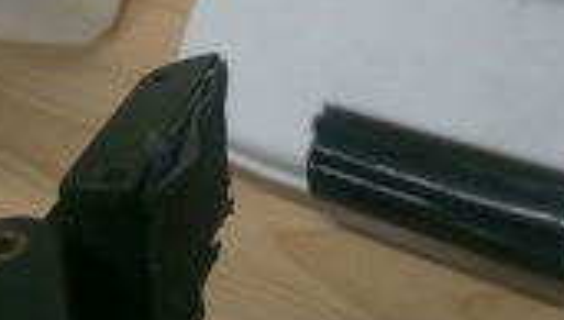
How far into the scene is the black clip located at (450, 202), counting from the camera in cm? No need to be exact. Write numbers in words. Sixteen centimetres.
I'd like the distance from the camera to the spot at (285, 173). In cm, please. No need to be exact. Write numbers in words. Nineteen centimetres.
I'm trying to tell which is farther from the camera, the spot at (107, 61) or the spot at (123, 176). The spot at (107, 61).
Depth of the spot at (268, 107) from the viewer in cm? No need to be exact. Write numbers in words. Nineteen centimetres.
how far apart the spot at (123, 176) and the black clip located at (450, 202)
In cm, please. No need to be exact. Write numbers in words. Eleven centimetres.
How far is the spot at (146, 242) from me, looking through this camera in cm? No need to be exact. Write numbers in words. Seven centimetres.
